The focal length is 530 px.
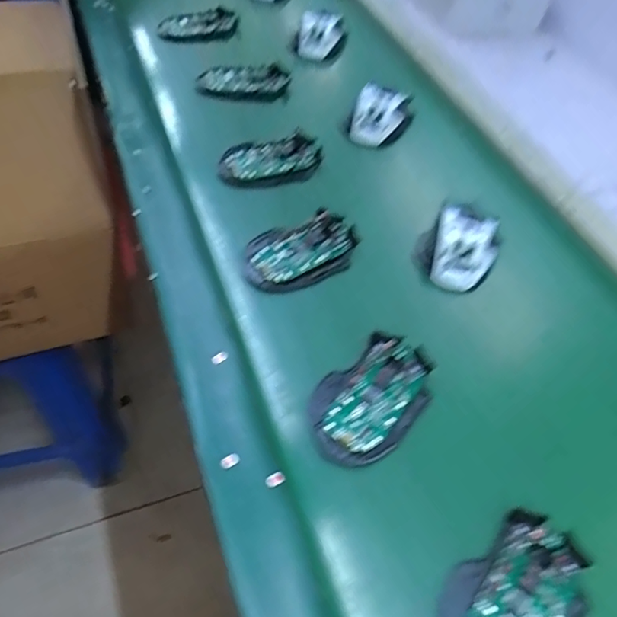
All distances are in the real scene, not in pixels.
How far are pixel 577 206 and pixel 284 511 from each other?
489 millimetres

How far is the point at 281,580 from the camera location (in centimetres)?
33.7

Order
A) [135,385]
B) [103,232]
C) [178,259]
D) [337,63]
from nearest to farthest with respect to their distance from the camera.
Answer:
[178,259] → [103,232] → [337,63] → [135,385]

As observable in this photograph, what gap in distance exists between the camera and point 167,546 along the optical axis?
1.017 m

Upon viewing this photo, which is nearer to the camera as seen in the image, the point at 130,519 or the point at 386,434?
the point at 386,434

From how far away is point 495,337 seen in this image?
22.36 inches

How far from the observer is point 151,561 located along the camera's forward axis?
100.3cm

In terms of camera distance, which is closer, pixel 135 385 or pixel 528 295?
pixel 528 295

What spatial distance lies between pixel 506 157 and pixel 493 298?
0.204m

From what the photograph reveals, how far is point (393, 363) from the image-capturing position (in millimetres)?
429

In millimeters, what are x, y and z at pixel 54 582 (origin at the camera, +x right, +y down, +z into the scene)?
(-465, 501, 972)

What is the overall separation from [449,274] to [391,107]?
260 millimetres

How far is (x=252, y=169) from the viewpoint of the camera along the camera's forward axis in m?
0.572

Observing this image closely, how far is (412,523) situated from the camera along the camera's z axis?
0.579m

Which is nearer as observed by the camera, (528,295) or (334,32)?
(528,295)

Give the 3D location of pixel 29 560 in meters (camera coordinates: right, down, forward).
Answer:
(-0.516, 0.465, 0.982)

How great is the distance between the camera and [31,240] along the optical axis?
594 millimetres

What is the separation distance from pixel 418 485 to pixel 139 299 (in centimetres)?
52.5

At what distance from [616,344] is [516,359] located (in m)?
0.097

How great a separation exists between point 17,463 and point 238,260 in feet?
2.468

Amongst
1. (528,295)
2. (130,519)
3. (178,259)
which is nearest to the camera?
(178,259)

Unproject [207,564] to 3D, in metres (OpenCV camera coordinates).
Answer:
(-0.190, 0.483, 1.002)

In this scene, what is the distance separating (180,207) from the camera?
0.522 m
